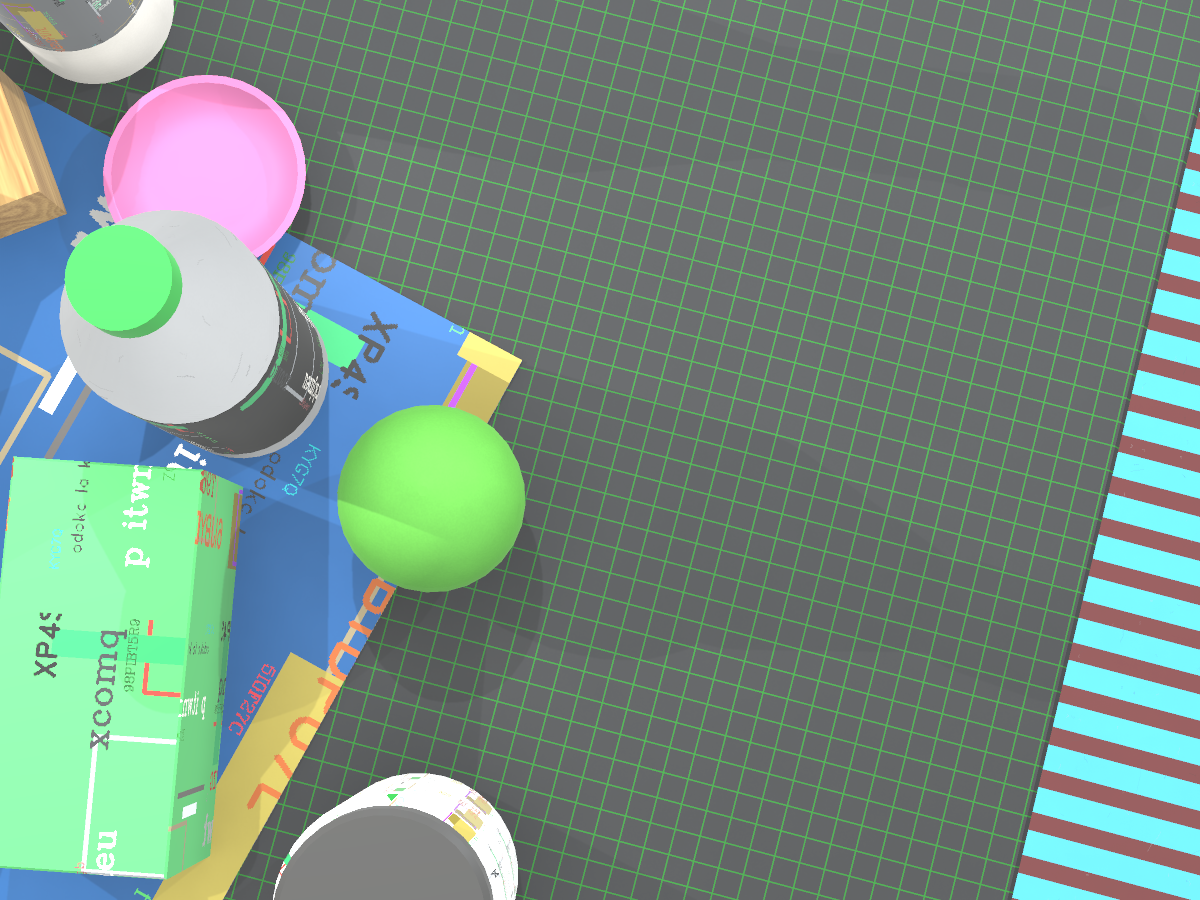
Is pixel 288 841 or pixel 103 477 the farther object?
pixel 288 841

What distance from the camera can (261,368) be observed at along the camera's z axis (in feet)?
1.94

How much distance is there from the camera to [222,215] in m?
0.71

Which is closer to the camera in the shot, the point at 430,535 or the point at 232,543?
the point at 430,535

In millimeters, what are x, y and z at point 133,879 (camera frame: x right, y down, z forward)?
(-171, 157, 690)

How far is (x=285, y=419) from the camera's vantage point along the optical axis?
0.67 metres

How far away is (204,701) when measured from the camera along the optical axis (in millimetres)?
661

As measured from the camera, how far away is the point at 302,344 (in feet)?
2.12

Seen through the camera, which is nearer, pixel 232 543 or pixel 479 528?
pixel 479 528

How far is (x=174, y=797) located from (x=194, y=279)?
0.596 feet

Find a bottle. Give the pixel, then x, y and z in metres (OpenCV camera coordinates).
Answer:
(192, 334), at (-0.120, -0.034, 0.554)

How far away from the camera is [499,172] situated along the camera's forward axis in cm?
71.9

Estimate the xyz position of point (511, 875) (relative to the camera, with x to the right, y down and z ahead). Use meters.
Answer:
(-0.030, 0.145, 0.642)

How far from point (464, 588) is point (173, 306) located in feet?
0.67

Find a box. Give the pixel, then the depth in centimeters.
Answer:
[113, 665], 62.7 centimeters

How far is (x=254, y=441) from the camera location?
0.67 metres

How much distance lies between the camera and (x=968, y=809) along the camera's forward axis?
695mm

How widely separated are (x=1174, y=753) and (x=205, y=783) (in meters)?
0.84

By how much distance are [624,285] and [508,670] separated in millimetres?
151
